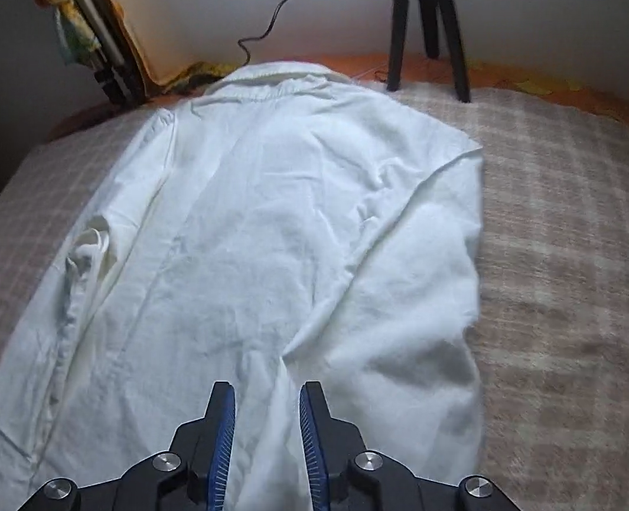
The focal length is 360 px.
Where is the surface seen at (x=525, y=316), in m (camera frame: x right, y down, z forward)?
(0.122, 0.030, 0.181)

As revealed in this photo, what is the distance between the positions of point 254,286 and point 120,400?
0.373 feet

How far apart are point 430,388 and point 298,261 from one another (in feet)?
0.374

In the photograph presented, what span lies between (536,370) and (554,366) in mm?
12

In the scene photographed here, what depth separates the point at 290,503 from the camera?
0.454ft

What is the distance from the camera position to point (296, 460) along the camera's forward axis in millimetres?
151

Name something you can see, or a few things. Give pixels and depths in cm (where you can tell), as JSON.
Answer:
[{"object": "bed", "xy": [599, 291]}, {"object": "white shirt", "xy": [251, 273], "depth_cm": 22.9}]

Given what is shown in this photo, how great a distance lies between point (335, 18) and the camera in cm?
35.6

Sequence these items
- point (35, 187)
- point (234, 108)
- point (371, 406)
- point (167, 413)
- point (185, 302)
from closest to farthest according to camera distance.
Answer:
point (371, 406) < point (167, 413) < point (185, 302) < point (234, 108) < point (35, 187)

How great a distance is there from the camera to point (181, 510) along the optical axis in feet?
0.183

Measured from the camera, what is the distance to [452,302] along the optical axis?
170 mm

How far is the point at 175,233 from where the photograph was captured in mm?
262

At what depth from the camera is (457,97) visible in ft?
0.995

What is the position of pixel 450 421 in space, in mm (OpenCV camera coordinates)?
(62, 70, 139)

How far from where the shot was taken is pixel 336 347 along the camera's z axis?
0.174 metres

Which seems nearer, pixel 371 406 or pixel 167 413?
pixel 371 406

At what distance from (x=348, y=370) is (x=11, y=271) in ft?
1.336

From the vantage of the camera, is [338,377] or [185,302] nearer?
[338,377]
